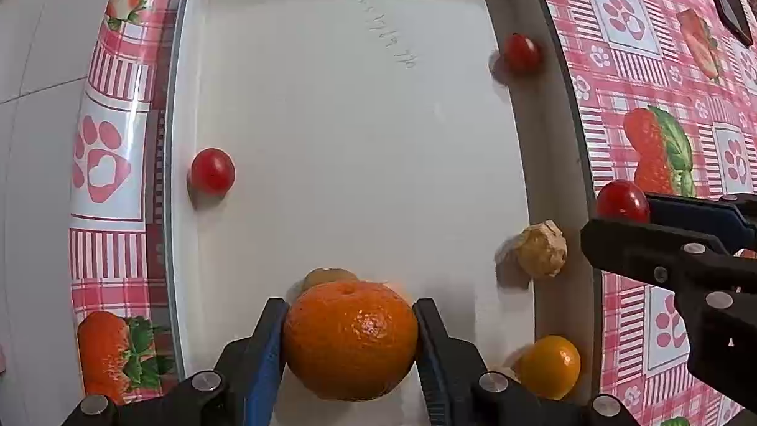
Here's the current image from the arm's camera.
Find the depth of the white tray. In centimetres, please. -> 20.3
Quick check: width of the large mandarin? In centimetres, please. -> 3.8
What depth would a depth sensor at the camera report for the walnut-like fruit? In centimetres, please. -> 18.0
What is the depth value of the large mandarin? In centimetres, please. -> 9.7
